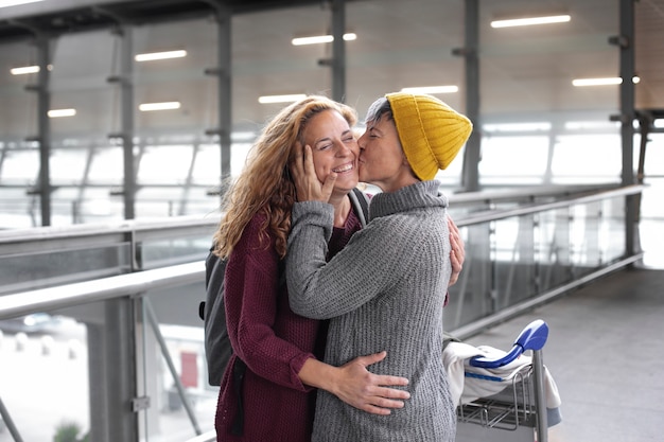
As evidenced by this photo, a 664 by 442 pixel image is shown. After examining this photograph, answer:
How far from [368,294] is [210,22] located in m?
11.3

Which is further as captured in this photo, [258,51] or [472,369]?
[258,51]

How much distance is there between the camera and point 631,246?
33.6 ft

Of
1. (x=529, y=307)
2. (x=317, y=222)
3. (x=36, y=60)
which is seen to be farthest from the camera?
(x=36, y=60)

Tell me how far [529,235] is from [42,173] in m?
9.21

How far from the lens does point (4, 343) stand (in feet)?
8.85

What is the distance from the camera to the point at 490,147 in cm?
1056

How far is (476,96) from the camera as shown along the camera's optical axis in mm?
10688

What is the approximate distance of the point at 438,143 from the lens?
1.59 meters

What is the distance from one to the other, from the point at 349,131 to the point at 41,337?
169cm

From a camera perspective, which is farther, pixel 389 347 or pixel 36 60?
pixel 36 60

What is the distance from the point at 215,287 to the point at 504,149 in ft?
29.8

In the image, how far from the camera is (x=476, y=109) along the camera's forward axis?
1066 centimetres

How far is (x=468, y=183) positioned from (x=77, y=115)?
6543mm

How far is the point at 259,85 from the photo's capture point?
12.0 m

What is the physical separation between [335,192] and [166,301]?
166cm

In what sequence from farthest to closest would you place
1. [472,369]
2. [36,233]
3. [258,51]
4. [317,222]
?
[258,51], [36,233], [472,369], [317,222]

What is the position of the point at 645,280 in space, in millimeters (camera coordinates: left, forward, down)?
(-3223, 8648, 611)

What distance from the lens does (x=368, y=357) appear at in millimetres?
1547

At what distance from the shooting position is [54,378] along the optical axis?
9.91ft

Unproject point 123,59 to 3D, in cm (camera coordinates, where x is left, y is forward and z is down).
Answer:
(322, 1299, -249)

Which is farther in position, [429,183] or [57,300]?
[57,300]

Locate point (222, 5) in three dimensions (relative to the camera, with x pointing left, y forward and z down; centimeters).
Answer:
(158, 1212, -310)
